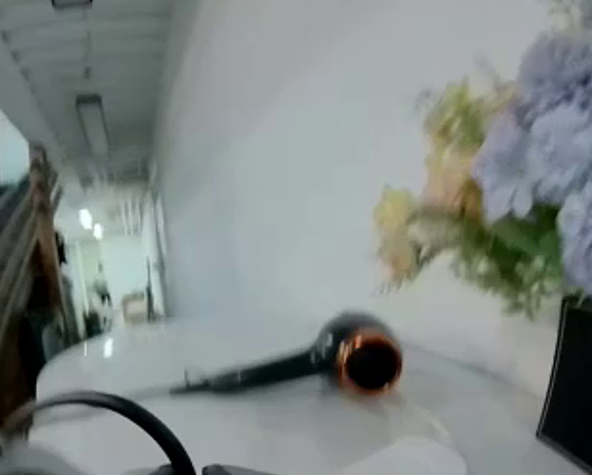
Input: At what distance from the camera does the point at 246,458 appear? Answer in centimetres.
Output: Approximately 18.9 cm.
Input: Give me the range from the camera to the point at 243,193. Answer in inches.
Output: Approximately 42.7 in.
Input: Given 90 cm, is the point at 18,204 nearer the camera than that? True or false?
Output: False.
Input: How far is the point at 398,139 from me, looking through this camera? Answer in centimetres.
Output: Approximately 49.1 cm.
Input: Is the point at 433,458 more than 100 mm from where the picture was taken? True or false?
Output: True.
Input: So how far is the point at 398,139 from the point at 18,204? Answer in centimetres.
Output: Approximately 291.8 cm.
